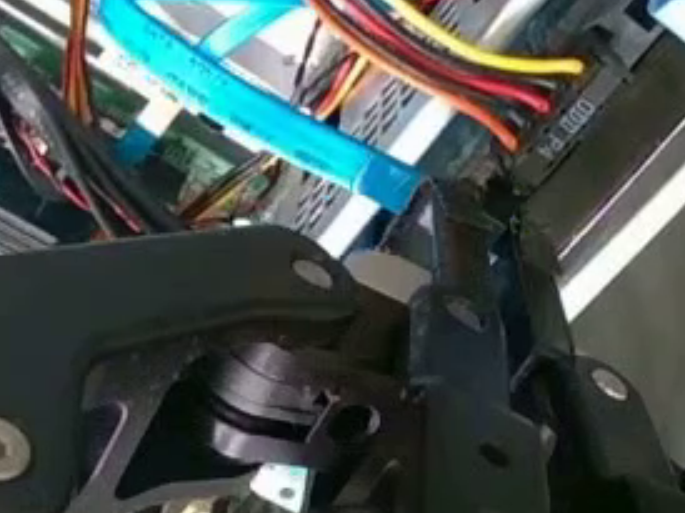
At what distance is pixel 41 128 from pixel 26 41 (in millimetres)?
66

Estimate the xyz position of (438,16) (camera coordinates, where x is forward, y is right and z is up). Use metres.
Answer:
(0.199, 0.019, 0.048)

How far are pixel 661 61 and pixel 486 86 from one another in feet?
0.09

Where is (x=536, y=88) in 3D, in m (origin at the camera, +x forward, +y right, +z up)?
(0.151, 0.030, 0.025)

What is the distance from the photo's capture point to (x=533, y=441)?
0.307ft

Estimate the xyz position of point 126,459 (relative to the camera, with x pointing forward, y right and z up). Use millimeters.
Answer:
(98, -21, -20)

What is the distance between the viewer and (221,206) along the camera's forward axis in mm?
264

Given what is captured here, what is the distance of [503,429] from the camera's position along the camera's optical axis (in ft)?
0.30

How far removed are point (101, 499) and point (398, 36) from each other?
0.09 m

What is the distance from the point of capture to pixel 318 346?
0.360ft

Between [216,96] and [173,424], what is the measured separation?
2.92 inches

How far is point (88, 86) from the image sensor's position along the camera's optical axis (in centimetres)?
26.4

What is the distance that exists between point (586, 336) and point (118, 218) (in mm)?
135

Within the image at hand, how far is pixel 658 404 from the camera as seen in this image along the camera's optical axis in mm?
236

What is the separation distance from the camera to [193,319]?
0.10m

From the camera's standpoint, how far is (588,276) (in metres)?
0.17

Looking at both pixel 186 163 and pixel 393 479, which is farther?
pixel 186 163

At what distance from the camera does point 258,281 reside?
0.10 metres
